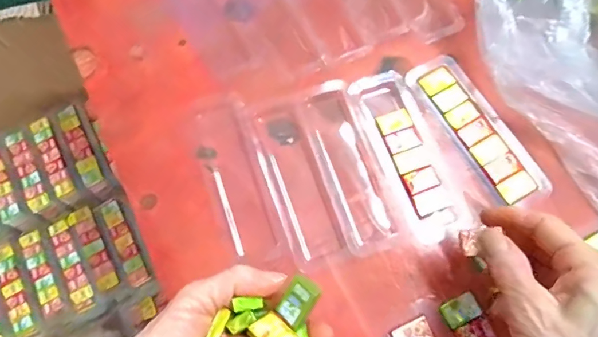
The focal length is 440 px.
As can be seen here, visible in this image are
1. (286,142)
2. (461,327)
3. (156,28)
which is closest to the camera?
(461,327)

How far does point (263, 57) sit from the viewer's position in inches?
14.67

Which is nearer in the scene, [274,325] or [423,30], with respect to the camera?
[274,325]

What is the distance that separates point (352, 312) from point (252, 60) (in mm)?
214

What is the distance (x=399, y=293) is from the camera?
307mm

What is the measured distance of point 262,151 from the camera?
1.136 feet

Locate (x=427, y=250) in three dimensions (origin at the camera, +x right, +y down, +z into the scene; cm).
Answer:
(9.2, 5.9, 32.0)

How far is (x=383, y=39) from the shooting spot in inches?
14.95

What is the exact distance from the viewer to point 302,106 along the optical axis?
0.359 m

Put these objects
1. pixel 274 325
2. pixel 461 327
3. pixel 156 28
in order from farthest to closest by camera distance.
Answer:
pixel 156 28
pixel 461 327
pixel 274 325

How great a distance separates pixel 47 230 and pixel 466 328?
0.561 m

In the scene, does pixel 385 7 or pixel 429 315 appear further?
pixel 385 7

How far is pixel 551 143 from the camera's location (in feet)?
1.152

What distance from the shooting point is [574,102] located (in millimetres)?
305

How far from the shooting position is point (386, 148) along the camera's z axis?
341 mm

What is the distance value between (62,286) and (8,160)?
187 mm

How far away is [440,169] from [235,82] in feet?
0.584

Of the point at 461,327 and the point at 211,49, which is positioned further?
the point at 211,49

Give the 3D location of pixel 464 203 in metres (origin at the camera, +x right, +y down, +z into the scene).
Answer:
(0.124, 0.026, 0.330)

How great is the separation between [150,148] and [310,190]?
0.131 m

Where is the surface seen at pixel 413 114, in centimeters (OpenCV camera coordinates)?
(9.0, -4.2, 35.0)

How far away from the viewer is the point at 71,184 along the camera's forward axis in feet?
1.919

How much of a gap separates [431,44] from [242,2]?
0.555 feet
